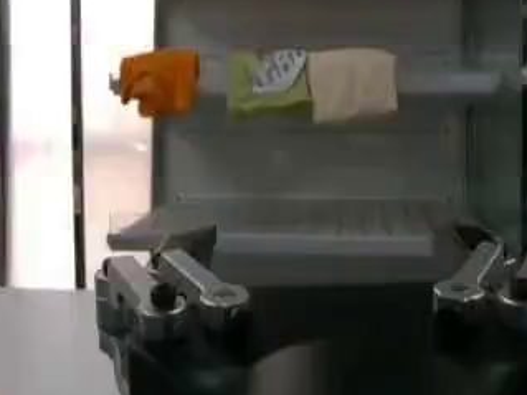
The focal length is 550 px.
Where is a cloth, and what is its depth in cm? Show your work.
Location: (351, 73)
Opposite edges: (311, 88), (395, 80)
Apparent span = √((395 − 311)² + (88 − 80)²) = 84 px
Real span ≈ 18.7 cm
Depth = focal length × real span ÷ apparent span = 550 × 18.7 ÷ 84 = 122.4 cm
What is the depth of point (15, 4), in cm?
194.6
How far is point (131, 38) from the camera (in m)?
1.874
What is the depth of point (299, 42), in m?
1.623
